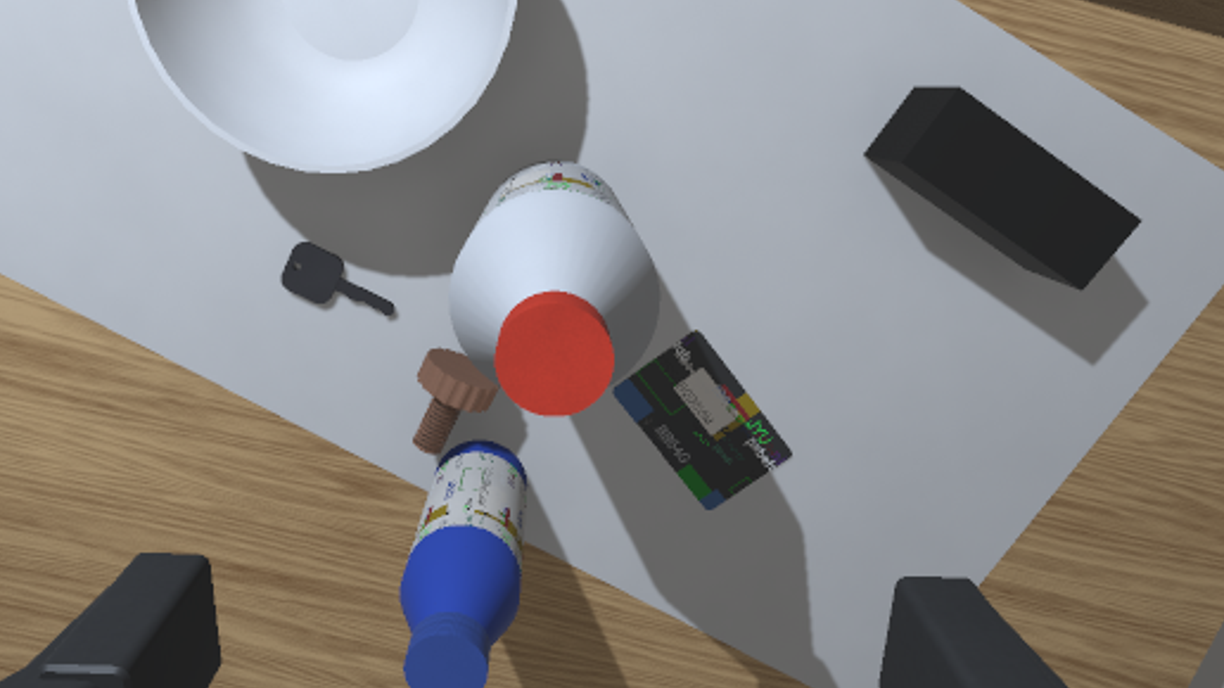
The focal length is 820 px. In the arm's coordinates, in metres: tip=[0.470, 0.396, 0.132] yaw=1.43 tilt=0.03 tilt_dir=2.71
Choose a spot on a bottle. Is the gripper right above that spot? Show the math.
Bottle: at (553, 257)
Spot straight below the gripper: (551, 352)
Gap right in the image ≈ 0.000 m
Gap up in the image ≈ 0.017 m
Image right, in the arm's axes = (cos(yaw), sin(yaw)) = (cos(1.43), sin(1.43)) = (0.140, 0.990)
Image up, in the arm's axes = (-sin(yaw), cos(yaw)) = (-0.990, 0.140)
Move = gap right × image right + gap up × image up = 0.000 × (0.140, 0.990) + 0.017 × (-0.990, 0.140) = (-0.017, 0.002) m
New position = tip + move = (0.470, 0.396) + (-0.017, 0.002) = (0.453, 0.398) m
Length of the move = √((-0.017)² + 0.002²) = 0.017 m
Lined up (within 0.02 m)? 0.017 < 0.02, so yes
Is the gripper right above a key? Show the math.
Key: at (326, 278)
Spot straight below the gripper: (551, 352)
Gap right in the image ≈ -0.110 m
Gap up in the image ≈ -0.027 m, ignoring height (the point only appears above the landing spot because of the viewpoint)
Image right, in the arm's axes = (cos(yaw), sin(yaw)) = (cos(1.43), sin(1.43)) = (0.140, 0.990)
Image up, in the arm's axes = (-sin(yaw), cos(yaw)) = (-0.990, 0.140)
Move = gap right × image right + gap up × image up = -0.110 × (0.140, 0.990) + (-0.027) × (-0.990, 0.140) = (0.011, -0.113) m
New position = tip + move = (0.470, 0.396) + (0.011, -0.113) = (0.481, 0.283) m
Length of the move = √(0.011² + (-0.113)²) = 0.114 m
Lined up (within 0.02 m)? 0.114 ≥ 0.02, so no
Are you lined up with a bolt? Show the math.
Bolt: at (451, 395)
Spot straight below the gripper: (551, 352)
Gap right in the image ≈ -0.045 m
Gap up in the image ≈ -0.073 m
Image right, in the arm's axes = (cos(yaw), sin(yaw)) = (cos(1.43), sin(1.43)) = (0.140, 0.990)
Image up, in the arm's axes = (-sin(yaw), cos(yaw)) = (-0.990, 0.140)
Move = gap right × image right + gap up × image up = -0.045 × (0.140, 0.990) + (-0.073) × (-0.990, 0.140) = (0.066, -0.055) m
New position = tip + move = (0.470, 0.396) + (0.066, -0.055) = (0.536, 0.341) m
Length of the move = √(0.066² + (-0.055)²) = 0.086 m
Lined up (within 0.02 m)? 0.086 ≥ 0.02, so no
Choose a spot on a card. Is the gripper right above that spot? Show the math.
Card: at (703, 421)
Spot straight below the gripper: (551, 352)
Gap right in the image ≈ 0.079 m
Gap up in the image ≈ -0.098 m
Image right, in the arm's axes = (cos(yaw), sin(yaw)) = (cos(1.43), sin(1.43)) = (0.140, 0.990)
Image up, in the arm's axes = (-sin(yaw), cos(yaw)) = (-0.990, 0.140)
Move = gap right × image right + gap up × image up = 0.079 × (0.140, 0.990) + (-0.098) × (-0.990, 0.140) = (0.108, 0.064) m
New position = tip + move = (0.470, 0.396) + (0.108, 0.064) = (0.578, 0.460) m
Length of the move = √(0.108² + 0.064²) = 0.126 m
Lined up (within 0.02 m)? 0.126 ≥ 0.02, so no
